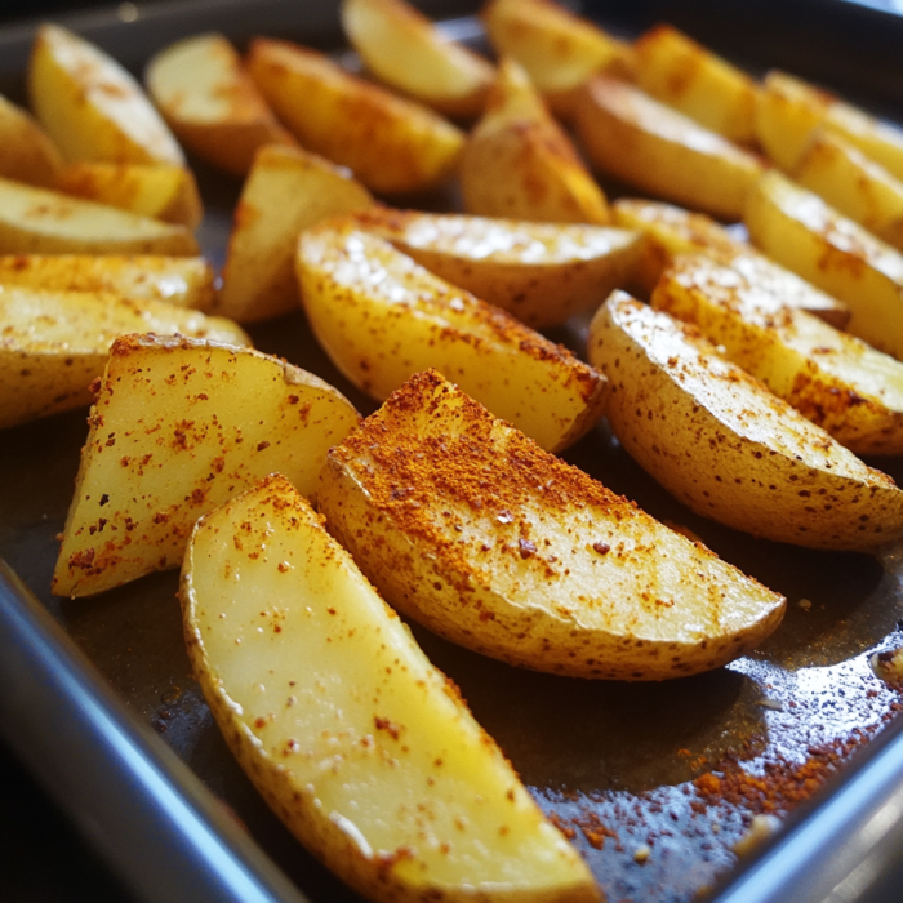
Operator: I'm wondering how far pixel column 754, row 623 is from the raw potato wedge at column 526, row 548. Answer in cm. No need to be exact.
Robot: 4 cm.
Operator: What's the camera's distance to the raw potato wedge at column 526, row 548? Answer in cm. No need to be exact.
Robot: 22 cm.
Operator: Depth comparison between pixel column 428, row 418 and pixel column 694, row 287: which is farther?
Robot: Pixel column 694, row 287.
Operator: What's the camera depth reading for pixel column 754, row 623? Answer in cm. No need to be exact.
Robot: 22 cm.
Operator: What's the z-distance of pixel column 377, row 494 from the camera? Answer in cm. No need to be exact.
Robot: 22 cm.
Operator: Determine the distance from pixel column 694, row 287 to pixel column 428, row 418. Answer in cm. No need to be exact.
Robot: 8 cm.
